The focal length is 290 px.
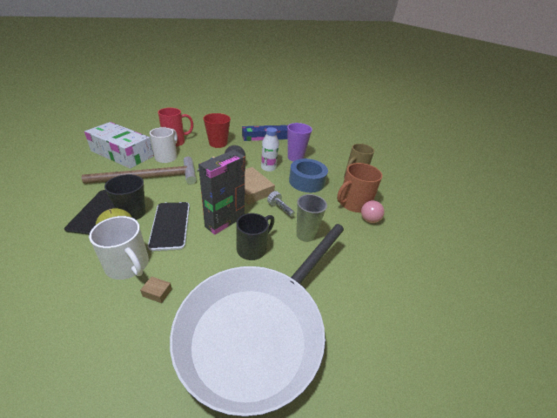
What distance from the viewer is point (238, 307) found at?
0.528 metres

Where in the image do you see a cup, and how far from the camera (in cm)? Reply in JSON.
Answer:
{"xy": [298, 140], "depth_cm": 90.2}

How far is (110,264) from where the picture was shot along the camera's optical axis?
0.527 metres

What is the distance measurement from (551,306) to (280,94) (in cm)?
129.1

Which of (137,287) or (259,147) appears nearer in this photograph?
(137,287)

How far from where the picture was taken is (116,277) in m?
0.552

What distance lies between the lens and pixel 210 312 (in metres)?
0.517

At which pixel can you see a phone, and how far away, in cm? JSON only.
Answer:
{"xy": [170, 226], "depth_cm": 66.6}

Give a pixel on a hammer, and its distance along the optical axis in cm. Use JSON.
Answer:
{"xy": [147, 173], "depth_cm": 80.0}

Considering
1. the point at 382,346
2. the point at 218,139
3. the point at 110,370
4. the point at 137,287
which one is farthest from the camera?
the point at 218,139

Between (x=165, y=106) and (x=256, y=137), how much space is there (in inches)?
18.25

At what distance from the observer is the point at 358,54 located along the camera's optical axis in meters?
2.421

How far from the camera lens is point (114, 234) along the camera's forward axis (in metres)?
0.578

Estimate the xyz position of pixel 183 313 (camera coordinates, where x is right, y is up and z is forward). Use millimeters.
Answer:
(-156, -170, 475)

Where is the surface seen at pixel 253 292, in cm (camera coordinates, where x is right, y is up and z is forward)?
(-4.8, -15.9, 55.7)

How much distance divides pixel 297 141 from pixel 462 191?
21.38 inches

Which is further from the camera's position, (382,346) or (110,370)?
(382,346)

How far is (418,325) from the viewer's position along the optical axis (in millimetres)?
538

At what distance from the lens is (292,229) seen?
2.321ft

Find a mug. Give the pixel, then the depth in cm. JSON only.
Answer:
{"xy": [255, 242], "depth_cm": 58.8}

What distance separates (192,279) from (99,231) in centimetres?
19.6
